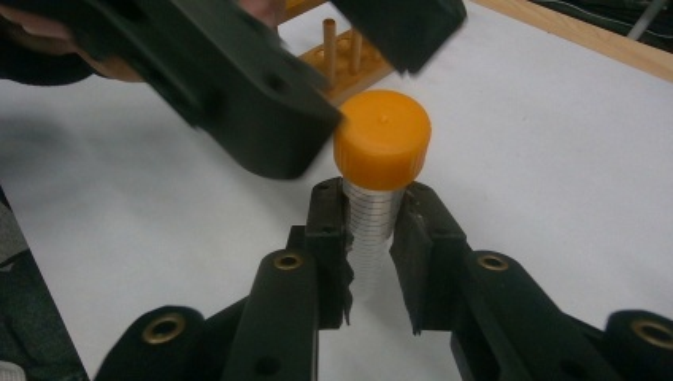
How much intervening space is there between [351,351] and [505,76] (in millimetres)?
291

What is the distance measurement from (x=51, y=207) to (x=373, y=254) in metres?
0.258

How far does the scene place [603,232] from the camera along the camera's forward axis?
23.3 cm

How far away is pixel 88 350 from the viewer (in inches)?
7.47

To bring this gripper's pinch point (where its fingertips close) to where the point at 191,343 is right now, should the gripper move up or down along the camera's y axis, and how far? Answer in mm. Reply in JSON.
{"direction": "down", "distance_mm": 18}

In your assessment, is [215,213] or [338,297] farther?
[215,213]

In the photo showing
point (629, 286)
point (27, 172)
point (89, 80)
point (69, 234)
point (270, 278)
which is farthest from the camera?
point (89, 80)

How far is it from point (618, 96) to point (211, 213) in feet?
1.215

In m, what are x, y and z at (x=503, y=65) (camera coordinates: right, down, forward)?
(0.168, -0.125, 0.344)

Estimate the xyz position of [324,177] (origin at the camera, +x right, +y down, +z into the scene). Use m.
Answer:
(-0.009, -0.010, 0.262)

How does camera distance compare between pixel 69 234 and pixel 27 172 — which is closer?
pixel 69 234

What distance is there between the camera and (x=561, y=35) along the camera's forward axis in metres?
0.411

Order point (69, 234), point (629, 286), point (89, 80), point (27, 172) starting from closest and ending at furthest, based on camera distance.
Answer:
point (629, 286)
point (69, 234)
point (27, 172)
point (89, 80)

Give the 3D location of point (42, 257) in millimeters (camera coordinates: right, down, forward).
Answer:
(-191, 44, 223)

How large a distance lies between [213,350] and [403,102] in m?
0.056

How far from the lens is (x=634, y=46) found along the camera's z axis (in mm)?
398

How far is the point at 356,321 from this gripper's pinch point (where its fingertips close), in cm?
11.1

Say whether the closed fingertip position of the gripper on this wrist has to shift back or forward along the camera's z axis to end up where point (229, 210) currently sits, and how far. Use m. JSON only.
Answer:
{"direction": "forward", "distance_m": 0.132}

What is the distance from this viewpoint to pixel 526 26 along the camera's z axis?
387mm

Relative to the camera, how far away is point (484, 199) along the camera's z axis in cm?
25.0

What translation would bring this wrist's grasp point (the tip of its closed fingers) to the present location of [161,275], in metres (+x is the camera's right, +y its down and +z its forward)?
(-0.119, 0.047, 0.103)

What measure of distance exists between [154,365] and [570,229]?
0.862 feet

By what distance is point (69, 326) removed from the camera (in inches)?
7.76

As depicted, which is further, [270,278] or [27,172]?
[27,172]

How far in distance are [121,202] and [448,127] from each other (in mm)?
262

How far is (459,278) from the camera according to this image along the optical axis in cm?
7.4

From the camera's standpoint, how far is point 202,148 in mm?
279
